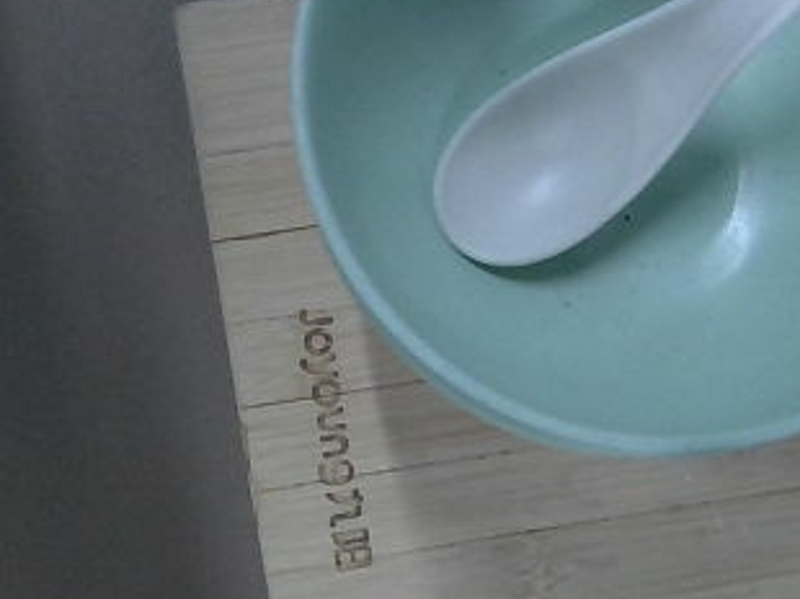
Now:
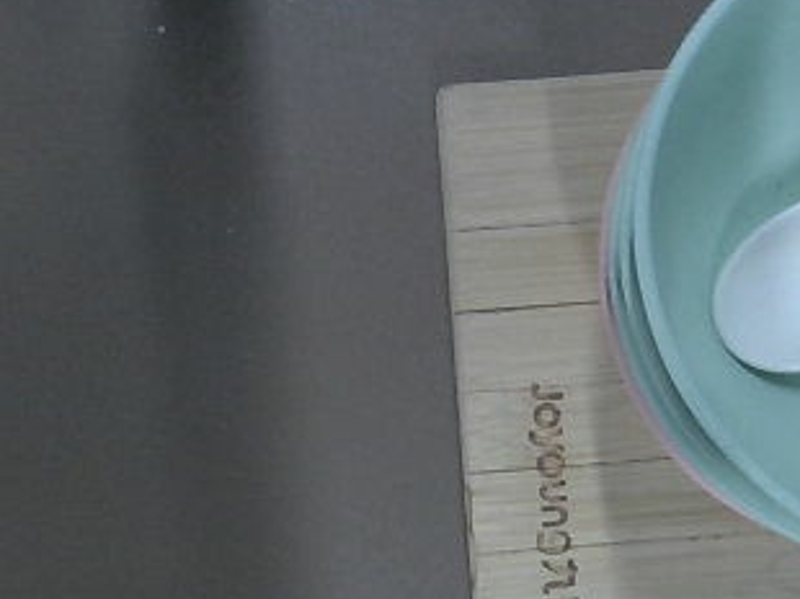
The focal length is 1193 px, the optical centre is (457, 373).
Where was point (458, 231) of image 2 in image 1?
[207, 156]
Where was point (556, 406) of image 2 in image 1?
[326, 331]
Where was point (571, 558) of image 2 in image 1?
[356, 488]
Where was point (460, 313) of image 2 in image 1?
[218, 242]
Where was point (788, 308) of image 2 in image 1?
[509, 196]
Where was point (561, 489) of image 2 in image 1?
[339, 417]
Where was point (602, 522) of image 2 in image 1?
[385, 448]
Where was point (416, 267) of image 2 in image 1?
[177, 200]
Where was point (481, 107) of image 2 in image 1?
[218, 24]
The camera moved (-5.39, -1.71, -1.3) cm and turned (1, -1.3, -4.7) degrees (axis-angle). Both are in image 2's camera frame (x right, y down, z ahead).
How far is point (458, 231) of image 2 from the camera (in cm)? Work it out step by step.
Same point in image 1: (207, 156)
Lens distortion: small
Without the rotation = (207, 156) rotated by (-1, 1.3, 4.7) degrees = (253, 160)
Parallax in x = 253 - 458 = -205 px
Pixels from centre = 253 - 457 = -204 px
Depth = (focal length × move right - pixels from centre × move ahead) / parallax = (1193 × (-5.39) - (-204) × (-1.3)) / (-205) = (-6430.27 - 265.2) / (-205) = -6695.47 / (-205) = 32.7 cm
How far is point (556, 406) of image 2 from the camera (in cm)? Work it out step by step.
Same point in image 1: (326, 331)
Lens distortion: small
Without the rotation = (326, 331) rotated by (-1, 1.3, 4.7) degrees = (356, 342)
Parallax in x = 356 - 556 = -200 px
Pixels from centre = 356 - 457 = -101 px
Depth = (focal length × move right - pixels from centre × move ahead) / parallax = (1193 × (-5.39) - (-101) × (-1.3)) / (-200) = (-6430.27 - 131.3) / (-200) = -6561.57 / (-200) = 32.8 cm
